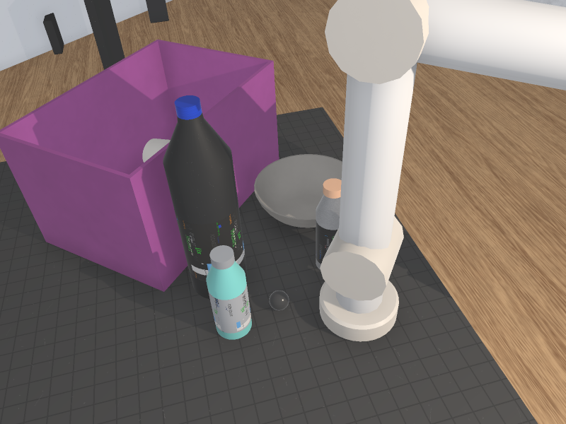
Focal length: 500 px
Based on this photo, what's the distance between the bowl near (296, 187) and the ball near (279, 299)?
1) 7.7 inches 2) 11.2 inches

2

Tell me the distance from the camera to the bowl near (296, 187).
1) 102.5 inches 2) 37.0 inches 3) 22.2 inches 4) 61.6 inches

2

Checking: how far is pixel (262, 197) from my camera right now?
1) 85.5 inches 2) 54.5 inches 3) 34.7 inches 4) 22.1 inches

3

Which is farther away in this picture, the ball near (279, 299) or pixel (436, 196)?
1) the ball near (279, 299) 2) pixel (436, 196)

2

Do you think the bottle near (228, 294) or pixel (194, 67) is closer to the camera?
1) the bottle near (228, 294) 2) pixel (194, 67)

1

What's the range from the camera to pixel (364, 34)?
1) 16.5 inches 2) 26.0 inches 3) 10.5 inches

1

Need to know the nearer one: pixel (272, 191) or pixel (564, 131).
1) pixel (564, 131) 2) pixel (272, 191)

2

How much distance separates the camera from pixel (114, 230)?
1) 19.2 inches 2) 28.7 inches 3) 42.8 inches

2

